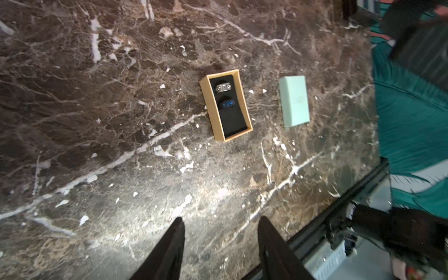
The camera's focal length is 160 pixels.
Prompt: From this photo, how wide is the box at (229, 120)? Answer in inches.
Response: The physical width of the box at (229, 120) comes out to 2.1 in.

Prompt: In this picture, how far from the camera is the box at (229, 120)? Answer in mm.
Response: From the viewpoint of this photo, the box at (229, 120) is 206 mm away.

